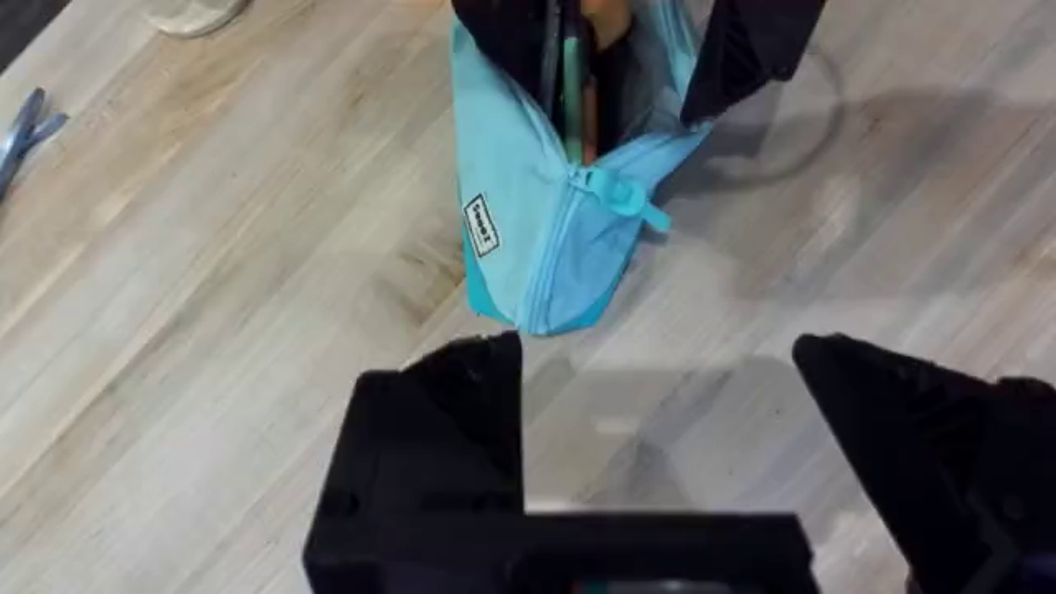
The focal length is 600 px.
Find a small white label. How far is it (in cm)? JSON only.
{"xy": [479, 216], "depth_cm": 33.1}
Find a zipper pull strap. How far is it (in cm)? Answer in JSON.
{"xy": [621, 195], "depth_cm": 28.9}
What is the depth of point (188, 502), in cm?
38.2
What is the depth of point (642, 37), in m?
0.35
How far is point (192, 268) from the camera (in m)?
0.41
